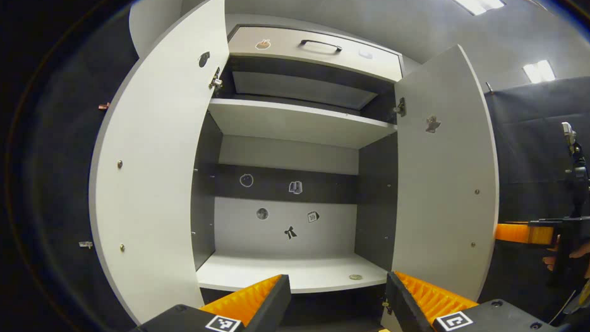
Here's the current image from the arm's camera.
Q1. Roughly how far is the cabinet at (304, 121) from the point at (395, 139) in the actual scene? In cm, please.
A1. 24.5 cm

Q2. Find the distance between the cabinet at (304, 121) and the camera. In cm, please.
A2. 51.6 cm

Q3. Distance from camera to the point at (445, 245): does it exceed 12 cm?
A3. Yep

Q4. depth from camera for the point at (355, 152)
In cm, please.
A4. 71.6 cm

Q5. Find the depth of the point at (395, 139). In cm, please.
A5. 47.7 cm

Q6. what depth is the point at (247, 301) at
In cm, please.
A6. 9.9 cm

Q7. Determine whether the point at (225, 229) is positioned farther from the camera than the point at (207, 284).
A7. Yep

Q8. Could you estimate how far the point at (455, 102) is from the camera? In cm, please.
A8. 26.4 cm

